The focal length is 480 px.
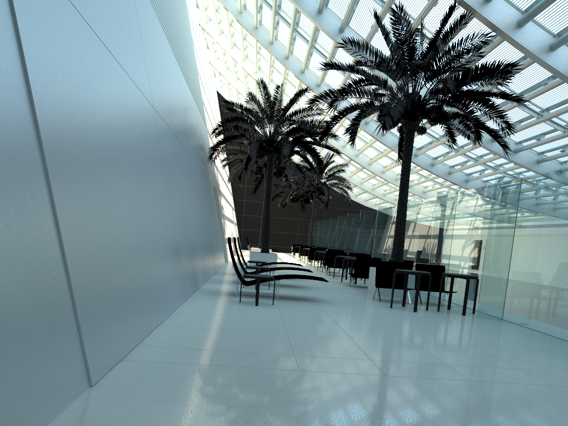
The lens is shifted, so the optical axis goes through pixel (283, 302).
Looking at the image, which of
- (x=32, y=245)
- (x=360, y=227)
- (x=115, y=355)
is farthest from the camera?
(x=360, y=227)

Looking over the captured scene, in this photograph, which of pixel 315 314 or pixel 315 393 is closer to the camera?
pixel 315 393

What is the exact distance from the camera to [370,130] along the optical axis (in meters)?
23.2

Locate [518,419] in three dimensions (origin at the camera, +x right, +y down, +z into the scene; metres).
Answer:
(1.76, 0.87, 3.62)

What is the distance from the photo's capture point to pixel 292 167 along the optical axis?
2147cm

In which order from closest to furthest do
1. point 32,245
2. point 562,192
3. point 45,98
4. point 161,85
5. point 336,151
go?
point 32,245, point 45,98, point 562,192, point 161,85, point 336,151

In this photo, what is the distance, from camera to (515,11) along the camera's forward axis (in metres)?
11.2

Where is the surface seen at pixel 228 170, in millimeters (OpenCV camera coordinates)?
(-4588, -10944, 39799)

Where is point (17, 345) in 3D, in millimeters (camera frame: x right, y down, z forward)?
(-1463, 235, 2655)

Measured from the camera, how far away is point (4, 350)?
2.52m

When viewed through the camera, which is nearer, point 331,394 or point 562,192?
point 331,394

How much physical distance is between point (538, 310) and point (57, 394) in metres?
7.62

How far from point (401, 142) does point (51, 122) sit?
11.7 m

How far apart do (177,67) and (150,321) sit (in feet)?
31.9

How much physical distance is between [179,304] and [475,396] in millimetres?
5007

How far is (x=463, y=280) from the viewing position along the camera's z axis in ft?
36.2

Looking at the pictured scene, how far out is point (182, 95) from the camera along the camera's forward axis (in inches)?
507

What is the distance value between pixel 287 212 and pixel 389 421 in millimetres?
39628

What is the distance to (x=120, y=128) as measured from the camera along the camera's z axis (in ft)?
18.4

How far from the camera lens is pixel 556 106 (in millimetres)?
14238

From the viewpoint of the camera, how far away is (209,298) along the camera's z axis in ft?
29.4

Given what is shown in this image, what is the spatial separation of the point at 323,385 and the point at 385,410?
2.14 ft

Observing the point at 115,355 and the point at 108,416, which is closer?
the point at 108,416
